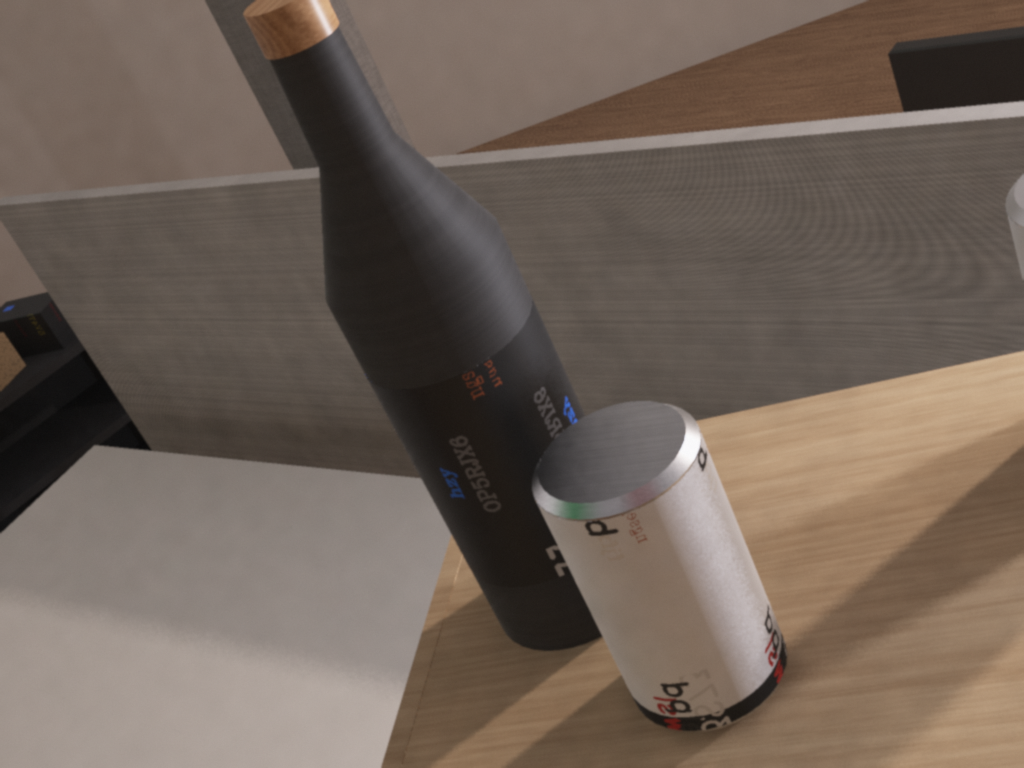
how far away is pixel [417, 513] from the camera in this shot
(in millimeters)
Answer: 1400
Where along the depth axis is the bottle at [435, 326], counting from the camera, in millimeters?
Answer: 543
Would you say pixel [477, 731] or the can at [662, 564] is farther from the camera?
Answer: pixel [477, 731]
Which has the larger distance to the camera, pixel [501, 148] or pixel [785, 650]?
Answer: pixel [501, 148]
